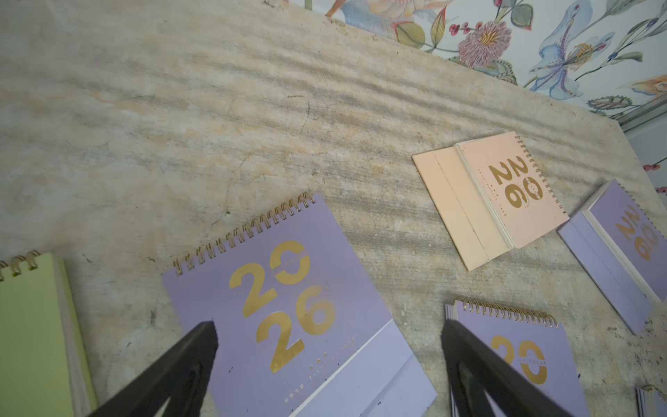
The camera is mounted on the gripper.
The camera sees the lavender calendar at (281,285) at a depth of 8.0 inches.
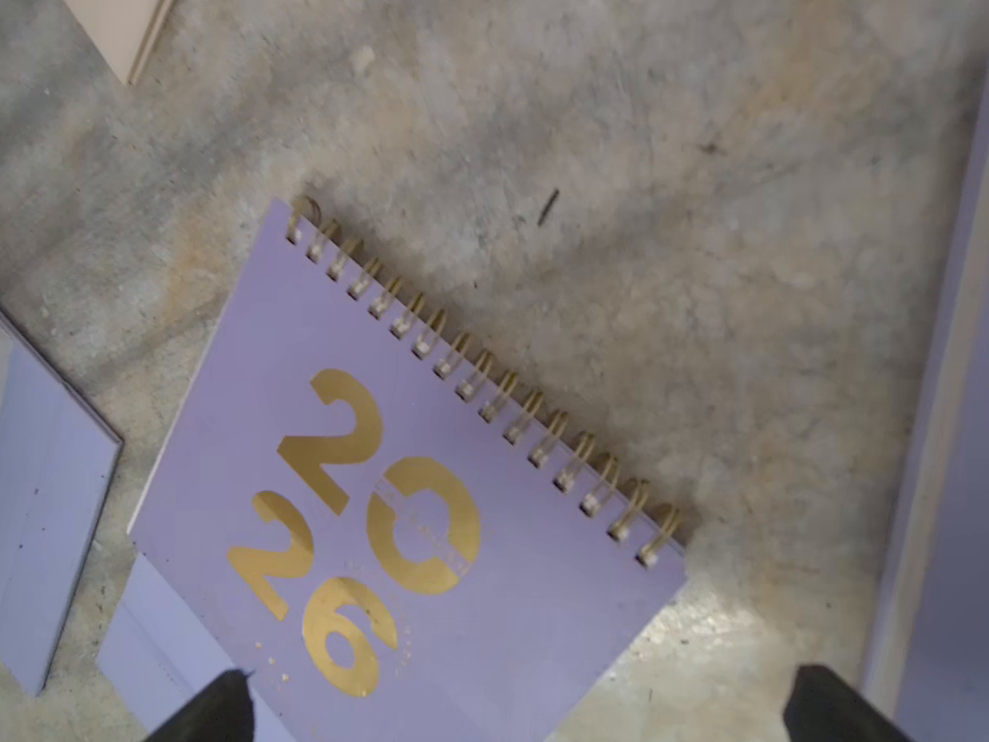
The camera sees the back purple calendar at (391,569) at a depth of 6.2 inches.
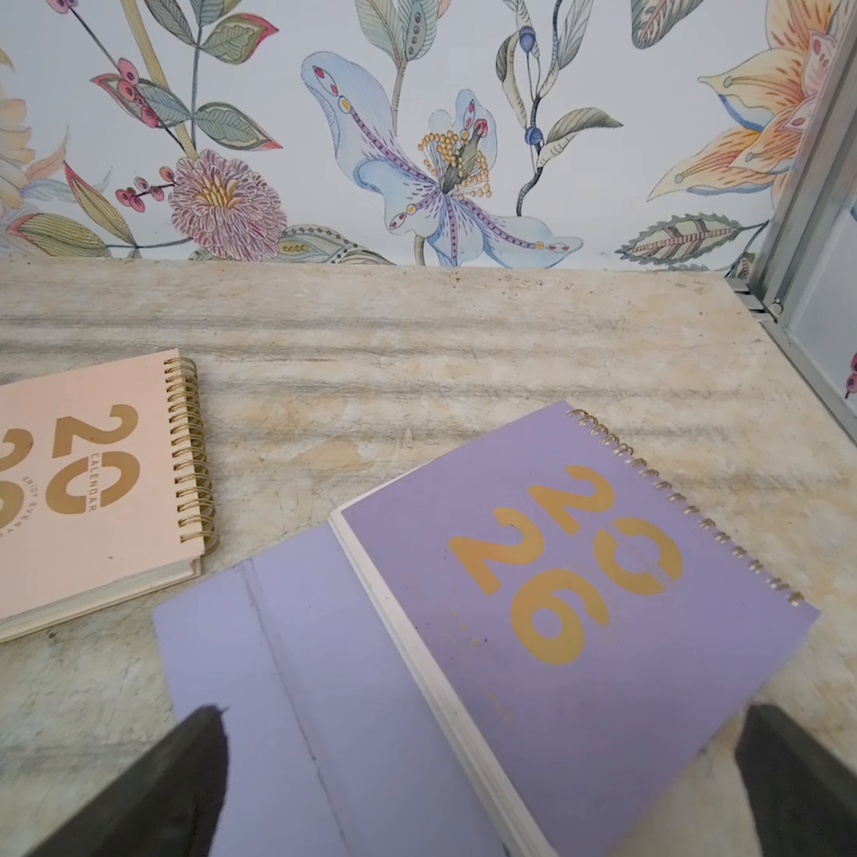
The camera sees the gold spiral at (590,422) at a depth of 11.1 inches.
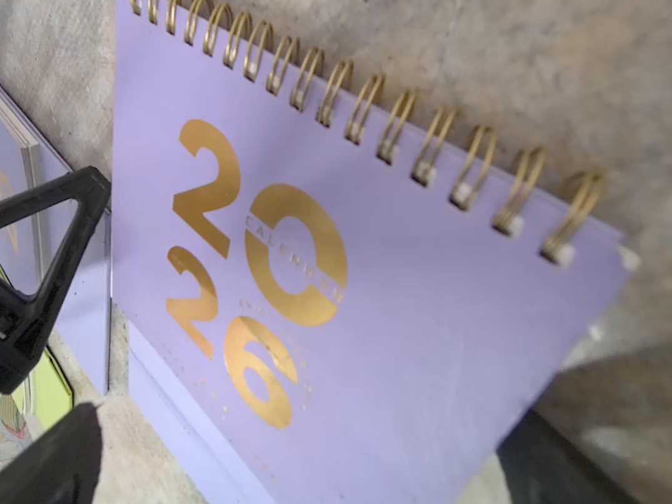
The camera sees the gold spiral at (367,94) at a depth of 3.8 inches.
